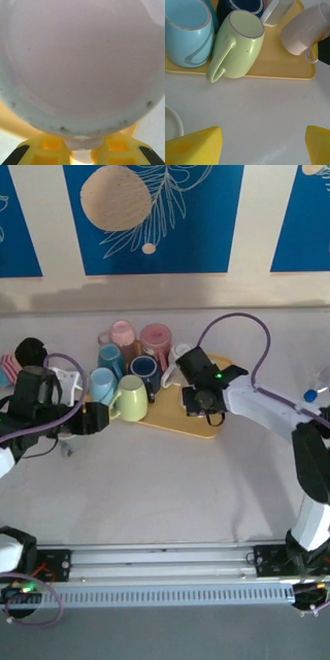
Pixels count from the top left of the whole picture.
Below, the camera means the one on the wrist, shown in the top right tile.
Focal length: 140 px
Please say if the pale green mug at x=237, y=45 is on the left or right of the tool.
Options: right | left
left

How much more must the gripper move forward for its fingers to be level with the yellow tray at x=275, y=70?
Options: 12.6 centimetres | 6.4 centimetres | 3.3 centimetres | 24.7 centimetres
24.7 centimetres

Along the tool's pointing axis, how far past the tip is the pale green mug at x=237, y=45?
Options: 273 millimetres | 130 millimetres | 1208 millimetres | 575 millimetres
130 millimetres

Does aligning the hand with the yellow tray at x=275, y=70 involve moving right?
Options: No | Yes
Yes

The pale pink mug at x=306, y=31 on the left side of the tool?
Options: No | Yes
No

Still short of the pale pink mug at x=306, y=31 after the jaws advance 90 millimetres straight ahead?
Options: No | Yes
Yes

